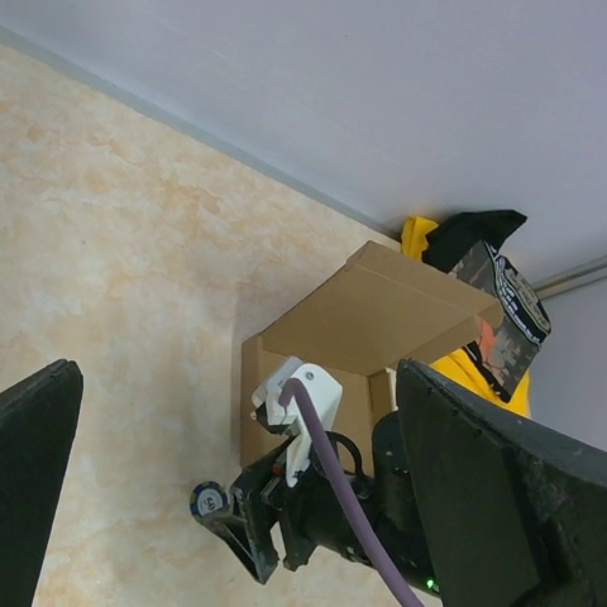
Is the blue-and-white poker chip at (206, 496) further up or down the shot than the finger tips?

down

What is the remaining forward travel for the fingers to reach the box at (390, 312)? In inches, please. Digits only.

10.6

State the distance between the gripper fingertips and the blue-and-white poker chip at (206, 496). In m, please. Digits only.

0.383

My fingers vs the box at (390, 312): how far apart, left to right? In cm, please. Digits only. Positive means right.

15.5

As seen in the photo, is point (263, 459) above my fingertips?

no

